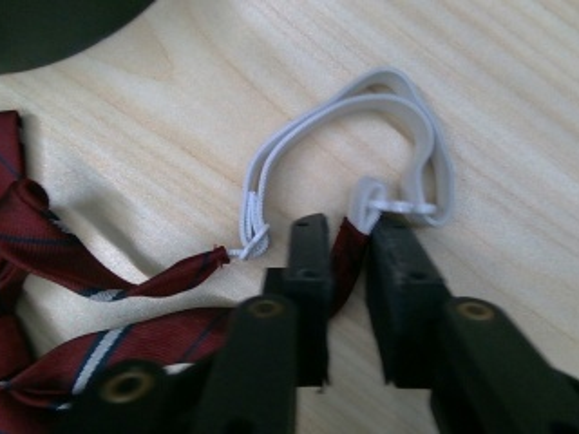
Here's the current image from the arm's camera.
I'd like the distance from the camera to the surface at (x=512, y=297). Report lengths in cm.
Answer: About 11.1 cm.
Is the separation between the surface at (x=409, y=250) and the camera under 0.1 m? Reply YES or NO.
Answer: YES.
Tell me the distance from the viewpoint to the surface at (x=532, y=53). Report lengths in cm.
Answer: About 11.2 cm.
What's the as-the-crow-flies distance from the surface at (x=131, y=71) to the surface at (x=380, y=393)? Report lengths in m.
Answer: About 0.119 m.
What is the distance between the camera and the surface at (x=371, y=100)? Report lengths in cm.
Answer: About 10.9 cm.
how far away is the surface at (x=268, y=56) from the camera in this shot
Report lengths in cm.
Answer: About 11.6 cm.
